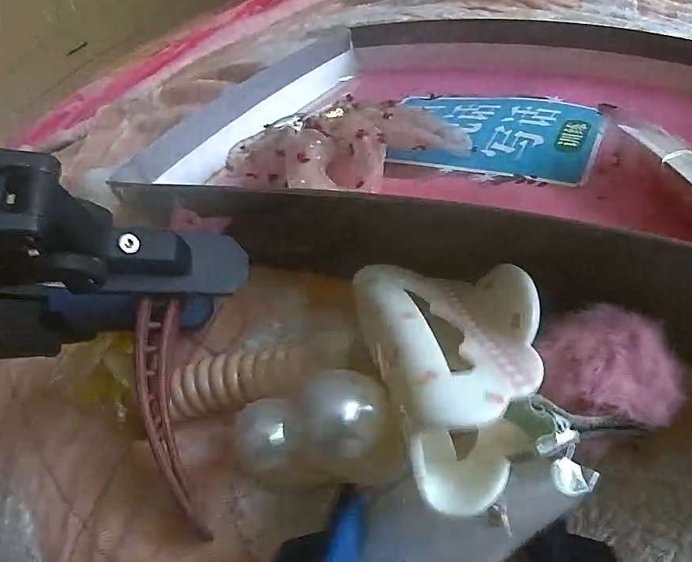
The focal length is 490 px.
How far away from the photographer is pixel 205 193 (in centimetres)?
17.6

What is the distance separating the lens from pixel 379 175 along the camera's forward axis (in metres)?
0.19

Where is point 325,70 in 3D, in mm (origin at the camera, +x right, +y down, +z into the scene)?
(-21, -155, 336)

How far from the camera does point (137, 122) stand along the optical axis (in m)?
0.47

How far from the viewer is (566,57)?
0.884 feet

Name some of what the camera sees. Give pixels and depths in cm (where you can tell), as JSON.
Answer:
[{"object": "shallow dark box", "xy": [577, 256], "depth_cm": 10.9}, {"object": "pink fluffy bobble", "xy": [609, 359], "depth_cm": 9.4}, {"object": "white card", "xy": [450, 558], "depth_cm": 9.1}, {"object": "beige coil tie", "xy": [228, 375]}]

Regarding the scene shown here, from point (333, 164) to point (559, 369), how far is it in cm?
12.7

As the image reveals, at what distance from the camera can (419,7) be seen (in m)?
0.52

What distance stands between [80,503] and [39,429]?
0.06 meters

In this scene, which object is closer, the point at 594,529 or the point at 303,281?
the point at 594,529

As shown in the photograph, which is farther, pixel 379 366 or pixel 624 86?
pixel 624 86

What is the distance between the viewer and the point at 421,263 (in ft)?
0.47

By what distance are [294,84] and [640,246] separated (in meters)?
0.27

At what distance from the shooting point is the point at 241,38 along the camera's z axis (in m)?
0.72

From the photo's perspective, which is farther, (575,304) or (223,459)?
(223,459)

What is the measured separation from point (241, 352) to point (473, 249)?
82 mm

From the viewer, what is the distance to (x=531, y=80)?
0.891 ft

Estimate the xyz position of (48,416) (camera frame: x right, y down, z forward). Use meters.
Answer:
(-0.136, 0.051, 0.184)
